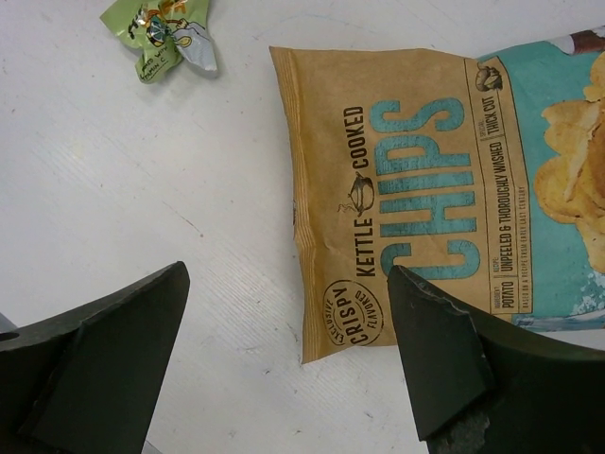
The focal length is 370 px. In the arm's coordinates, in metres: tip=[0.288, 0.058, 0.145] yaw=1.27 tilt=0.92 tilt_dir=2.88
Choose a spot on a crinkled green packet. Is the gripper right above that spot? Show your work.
Crinkled green packet: at (166, 28)
Going straight down, the gripper lands at: (301, 262)
Offset right in the image ~ -0.095 m
Offset up in the image ~ 0.160 m
Image right, in the arm's axes = (cos(yaw), sin(yaw)) = (cos(1.27), sin(1.27)) = (0.296, 0.955)
Image up, in the arm's axes = (-sin(yaw), cos(yaw)) = (-0.955, 0.296)
Move = offset right * image right + offset up * image up = -0.095 * (0.296, 0.955) + 0.160 * (-0.955, 0.296) = (-0.181, -0.043) m
Goal = tip + move = (0.288, 0.058) + (-0.181, -0.043) = (0.107, 0.015) m
Distance to move = sqrt((-0.181)**2 + (-0.043)**2) = 0.186 m
Lined up (within 0.02 m)? 0.186 >= 0.02, so no
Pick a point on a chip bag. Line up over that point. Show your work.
Chip bag: at (450, 167)
Going straight down, the gripper lands at: (301, 262)
Offset right in the image ~ 0.084 m
Offset up in the image ~ 0.054 m
Image right, in the arm's axes = (cos(yaw), sin(yaw)) = (cos(1.27), sin(1.27)) = (0.296, 0.955)
Image up, in the arm's axes = (-sin(yaw), cos(yaw)) = (-0.955, 0.296)
Move = offset right * image right + offset up * image up = 0.084 * (0.296, 0.955) + 0.054 * (-0.955, 0.296) = (-0.027, 0.096) m
Goal = tip + move = (0.288, 0.058) + (-0.027, 0.096) = (0.261, 0.154) m
Distance to move = sqrt((-0.027)**2 + 0.096**2) = 0.100 m
Lined up before moving (within 0.02 m)? 0.100 >= 0.02, so no
